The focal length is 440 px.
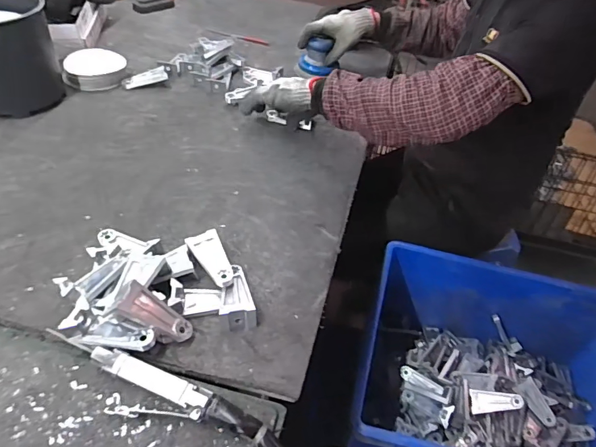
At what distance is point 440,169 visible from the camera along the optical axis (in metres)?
0.933

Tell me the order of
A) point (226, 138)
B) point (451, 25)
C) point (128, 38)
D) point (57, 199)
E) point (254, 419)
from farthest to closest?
point (128, 38) > point (451, 25) > point (226, 138) > point (57, 199) > point (254, 419)

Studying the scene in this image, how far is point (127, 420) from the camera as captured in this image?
486 mm

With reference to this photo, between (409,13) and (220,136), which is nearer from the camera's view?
(220,136)

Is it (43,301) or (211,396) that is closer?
(211,396)

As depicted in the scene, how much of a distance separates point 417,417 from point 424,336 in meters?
0.230

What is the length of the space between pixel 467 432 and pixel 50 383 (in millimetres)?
685

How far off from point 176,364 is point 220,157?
1.343 feet

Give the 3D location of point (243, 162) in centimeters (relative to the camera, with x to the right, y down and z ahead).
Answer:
(-9.9, -11.0, 81.3)

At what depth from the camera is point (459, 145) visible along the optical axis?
2.794 ft

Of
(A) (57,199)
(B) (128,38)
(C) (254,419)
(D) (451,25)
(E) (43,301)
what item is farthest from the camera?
(B) (128,38)

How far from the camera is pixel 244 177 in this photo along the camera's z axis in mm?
787

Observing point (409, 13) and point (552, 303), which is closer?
point (552, 303)

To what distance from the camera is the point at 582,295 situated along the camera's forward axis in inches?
34.17

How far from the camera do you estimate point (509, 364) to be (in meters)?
0.898

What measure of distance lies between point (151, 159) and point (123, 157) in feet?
0.156

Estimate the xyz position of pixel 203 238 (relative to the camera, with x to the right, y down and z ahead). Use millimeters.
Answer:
(-131, 21, 628)

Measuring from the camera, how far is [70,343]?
21.11 inches

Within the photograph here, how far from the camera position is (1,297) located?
58.3cm

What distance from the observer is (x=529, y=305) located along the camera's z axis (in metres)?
0.974

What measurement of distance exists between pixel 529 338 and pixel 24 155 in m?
1.115

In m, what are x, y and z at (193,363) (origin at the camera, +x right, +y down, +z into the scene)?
(-0.121, 0.163, 0.524)

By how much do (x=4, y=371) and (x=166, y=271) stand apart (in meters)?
0.199
